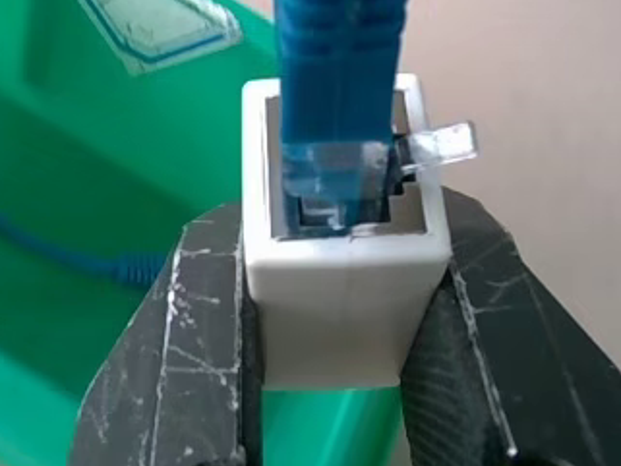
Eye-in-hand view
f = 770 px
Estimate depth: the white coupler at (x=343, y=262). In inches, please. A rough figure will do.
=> 3 inches
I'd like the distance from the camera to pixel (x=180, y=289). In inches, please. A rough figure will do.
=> 3 inches
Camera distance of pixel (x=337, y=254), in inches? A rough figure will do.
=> 3 inches
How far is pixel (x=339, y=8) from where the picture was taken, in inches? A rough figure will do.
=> 2 inches
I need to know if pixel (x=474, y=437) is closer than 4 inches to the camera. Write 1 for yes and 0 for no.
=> 1
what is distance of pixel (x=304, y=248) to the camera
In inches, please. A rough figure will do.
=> 3 inches
